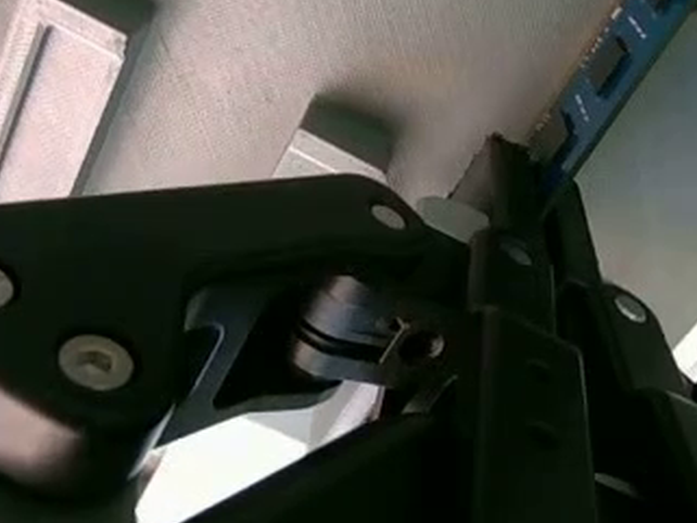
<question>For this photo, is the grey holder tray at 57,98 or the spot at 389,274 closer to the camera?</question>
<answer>Going with the spot at 389,274.</answer>
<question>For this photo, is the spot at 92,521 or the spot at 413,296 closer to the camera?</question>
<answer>Going with the spot at 92,521.</answer>
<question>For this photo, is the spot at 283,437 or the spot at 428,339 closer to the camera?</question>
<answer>Going with the spot at 428,339.</answer>
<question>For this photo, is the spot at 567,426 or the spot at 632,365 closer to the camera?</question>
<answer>Going with the spot at 567,426.</answer>
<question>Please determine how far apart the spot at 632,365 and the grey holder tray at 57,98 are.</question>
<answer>The distance is about 0.104 meters.</answer>
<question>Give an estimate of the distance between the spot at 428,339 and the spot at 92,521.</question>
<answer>Just about 0.046 meters.</answer>
